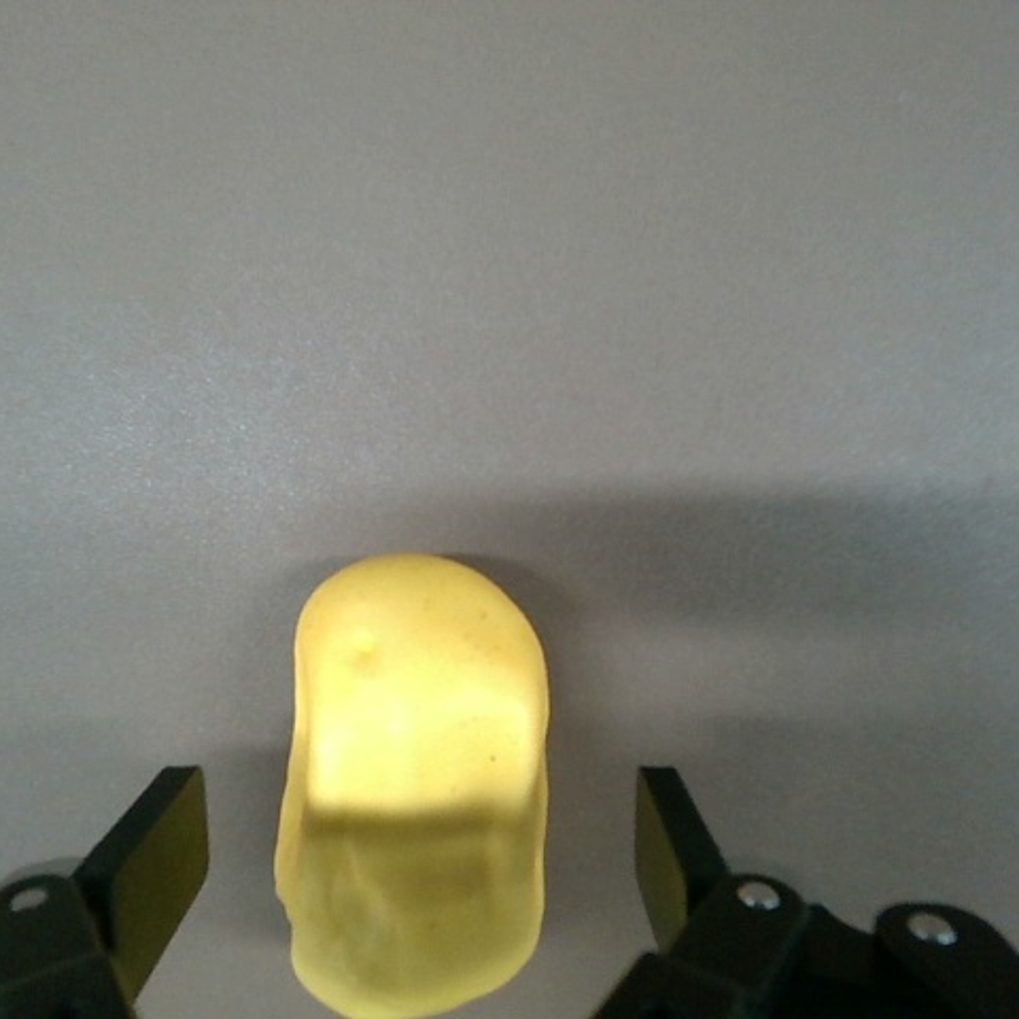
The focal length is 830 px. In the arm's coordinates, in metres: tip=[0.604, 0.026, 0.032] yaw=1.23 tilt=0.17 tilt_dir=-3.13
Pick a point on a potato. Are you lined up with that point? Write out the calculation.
Potato: at (415, 786)
Going straight down, the gripper lands at: (421, 829)
Offset right in the picture ≈ 0.001 m
Offset up in the picture ≈ 0.012 m
Picture right, in the arm's axes = (cos(yaw), sin(yaw)) = (cos(1.23), sin(1.23)) = (0.334, 0.942)
Picture up, in the arm's axes = (-sin(yaw), cos(yaw)) = (-0.942, 0.334)
Move = offset right × picture right + offset up × picture up = 0.001 × (0.334, 0.942) + 0.012 × (-0.942, 0.334) = (-0.011, 0.005) m
Goal = tip + move = (0.604, 0.026) + (-0.011, 0.005) = (0.593, 0.031) m
Length of the move = √((-0.011)² + 0.005²) = 0.012 m
Lined up (within 0.02 m)? 0.012 < 0.02, so yes
